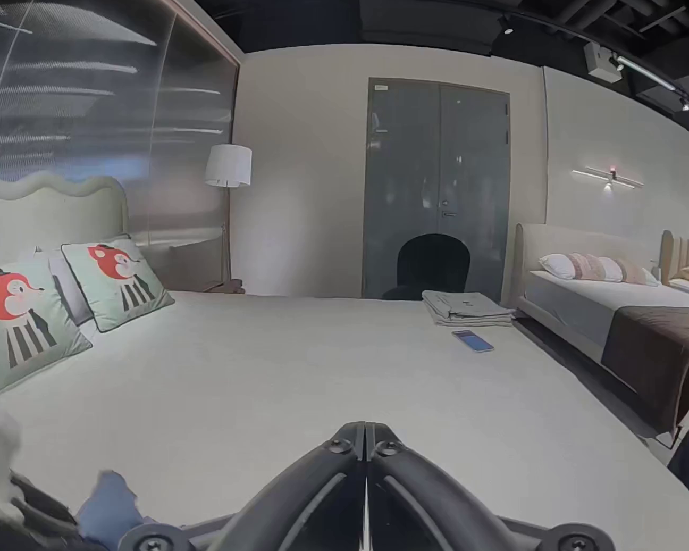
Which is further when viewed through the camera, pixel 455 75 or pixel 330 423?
pixel 455 75

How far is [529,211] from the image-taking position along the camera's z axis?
104.28 inches

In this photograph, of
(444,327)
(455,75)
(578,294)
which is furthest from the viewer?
(455,75)

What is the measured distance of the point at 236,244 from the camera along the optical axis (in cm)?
300.2

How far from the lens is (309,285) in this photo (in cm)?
300.1

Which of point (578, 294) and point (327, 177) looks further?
point (327, 177)

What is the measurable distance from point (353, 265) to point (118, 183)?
212.0cm

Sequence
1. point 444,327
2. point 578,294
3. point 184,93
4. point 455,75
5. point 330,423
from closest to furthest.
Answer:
point 330,423 → point 444,327 → point 578,294 → point 184,93 → point 455,75

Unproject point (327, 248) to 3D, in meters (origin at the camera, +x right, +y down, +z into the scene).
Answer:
(-0.169, -0.266, 2.924)

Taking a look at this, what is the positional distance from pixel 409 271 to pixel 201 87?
2.359 m

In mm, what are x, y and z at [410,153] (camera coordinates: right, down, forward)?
(605, -1171, 2696)

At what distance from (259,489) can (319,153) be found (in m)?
2.851

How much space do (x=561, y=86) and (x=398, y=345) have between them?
3513 mm

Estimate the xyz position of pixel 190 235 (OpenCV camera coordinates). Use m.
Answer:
(-1.274, -0.336, 2.292)

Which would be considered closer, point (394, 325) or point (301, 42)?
point (394, 325)

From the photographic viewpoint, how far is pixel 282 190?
2.871 m

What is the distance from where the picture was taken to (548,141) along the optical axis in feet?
8.118

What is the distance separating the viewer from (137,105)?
148.1 centimetres

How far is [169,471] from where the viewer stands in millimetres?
341

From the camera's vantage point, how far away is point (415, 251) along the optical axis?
2009 millimetres

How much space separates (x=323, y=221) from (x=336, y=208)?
17.3 cm

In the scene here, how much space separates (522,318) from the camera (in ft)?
8.320

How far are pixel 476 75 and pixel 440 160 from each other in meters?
1.047
